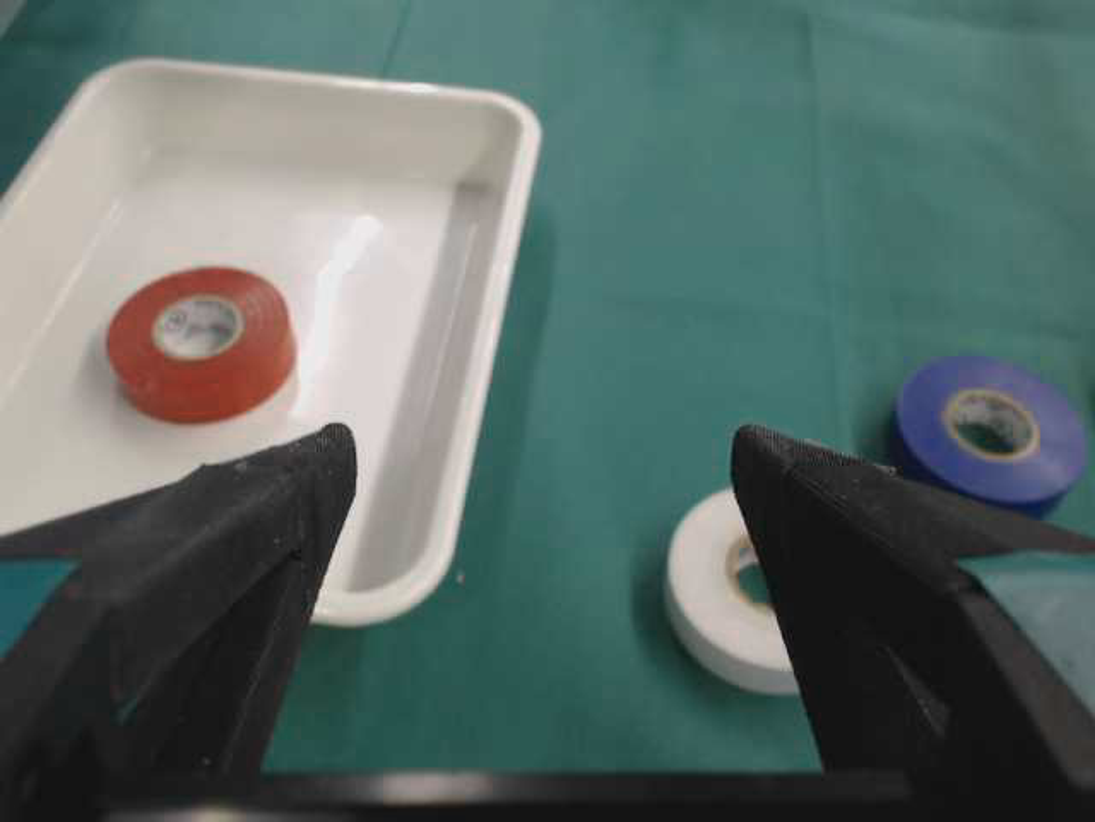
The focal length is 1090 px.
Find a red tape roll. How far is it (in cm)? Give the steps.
Pixel: (199, 343)
Edges: (112, 363), (289, 327)
Size in pixels = √((289 - 112)² + (363 - 327)²) = 181 px
Actual size ≈ 7.0 cm
Distance from the camera = focal length · actual size / size in pixels = 1090 · 7.0 / 181 = 42.2 cm
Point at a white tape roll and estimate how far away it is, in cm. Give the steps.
Pixel: (728, 629)
Edges: (688, 514), (745, 687)
Size in pixels = √((745 - 688)² + (687 - 514)²) = 182 px
Actual size ≈ 6.4 cm
Distance from the camera = focal length · actual size / size in pixels = 1090 · 6.4 / 182 = 38.3 cm
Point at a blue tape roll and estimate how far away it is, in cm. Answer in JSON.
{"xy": [986, 432], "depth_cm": 43.8}
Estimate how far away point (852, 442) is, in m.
0.441
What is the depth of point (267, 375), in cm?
44.0
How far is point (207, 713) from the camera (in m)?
0.128
